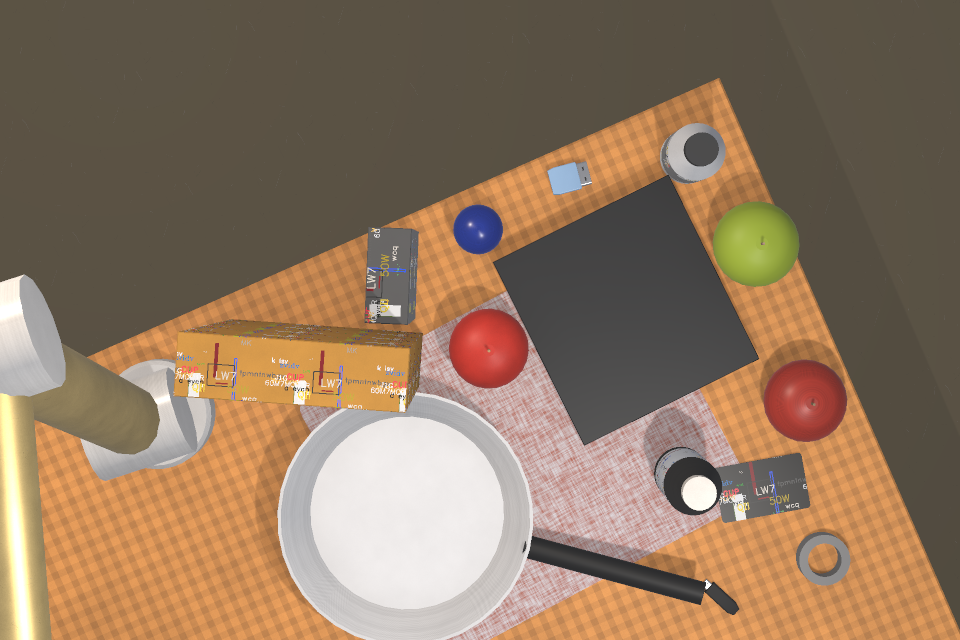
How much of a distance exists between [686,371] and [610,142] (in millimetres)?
230

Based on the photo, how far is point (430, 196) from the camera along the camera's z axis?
104.34 inches

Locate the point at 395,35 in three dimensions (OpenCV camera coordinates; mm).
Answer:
(-124, -417, 2642)

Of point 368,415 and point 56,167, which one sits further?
point 56,167

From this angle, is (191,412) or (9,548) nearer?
(9,548)

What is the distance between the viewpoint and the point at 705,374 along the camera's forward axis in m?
1.705

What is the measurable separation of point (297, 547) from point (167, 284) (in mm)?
1025

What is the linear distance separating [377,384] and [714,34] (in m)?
1.373

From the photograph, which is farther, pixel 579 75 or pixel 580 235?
pixel 579 75

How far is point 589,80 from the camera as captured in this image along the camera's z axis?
2.644 m

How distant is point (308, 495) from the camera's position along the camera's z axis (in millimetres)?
1725

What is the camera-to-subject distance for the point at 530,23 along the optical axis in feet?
8.667

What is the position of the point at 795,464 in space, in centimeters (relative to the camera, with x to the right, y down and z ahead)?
(30.3, 13.9, 173.2)

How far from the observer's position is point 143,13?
264.2cm

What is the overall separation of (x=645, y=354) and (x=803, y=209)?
3.336 feet

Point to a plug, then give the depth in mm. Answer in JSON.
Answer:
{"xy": [721, 597], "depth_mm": 1730}

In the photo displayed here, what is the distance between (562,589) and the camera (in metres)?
1.737

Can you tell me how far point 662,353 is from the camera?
1.704m
